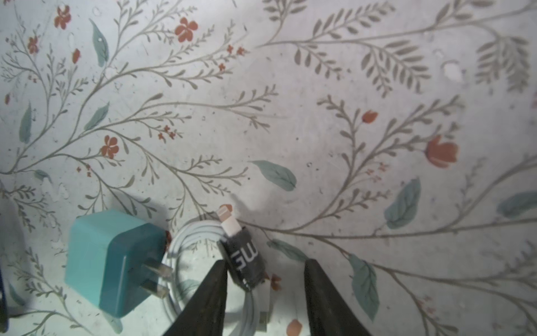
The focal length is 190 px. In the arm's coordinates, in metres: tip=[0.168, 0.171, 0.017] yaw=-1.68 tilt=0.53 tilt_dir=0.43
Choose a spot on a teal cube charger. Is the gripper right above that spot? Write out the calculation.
Teal cube charger: pixel (114, 242)
Where the gripper would land: (270, 265)
Error right in the picture ≈ -0.078 m
Error up in the picture ≈ 0.013 m
Picture right, in the arm's axes = (cos(yaw), sin(yaw)) = (cos(-1.68), sin(-1.68)) = (-0.109, -0.994)
Picture up, in the arm's axes = (-sin(yaw), cos(yaw)) = (0.994, -0.109)
Move = error right × picture right + error up × picture up = -0.078 × (-0.109, -0.994) + 0.013 × (0.994, -0.109) = (0.021, 0.076) m
New position = tip + move = (0.168, 0.171) + (0.021, 0.076) = (0.189, 0.247) m
Distance to move = √(0.021² + 0.076²) = 0.079 m
Lined up (within 0.02 m)? 0.079 ≥ 0.02, so no
